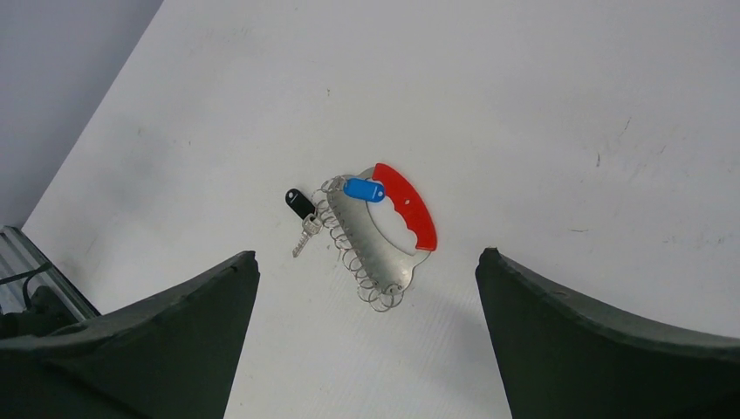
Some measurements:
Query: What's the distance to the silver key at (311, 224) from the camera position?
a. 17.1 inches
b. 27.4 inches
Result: a
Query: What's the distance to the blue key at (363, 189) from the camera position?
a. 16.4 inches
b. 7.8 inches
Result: a
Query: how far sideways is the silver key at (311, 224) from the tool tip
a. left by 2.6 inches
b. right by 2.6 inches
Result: a
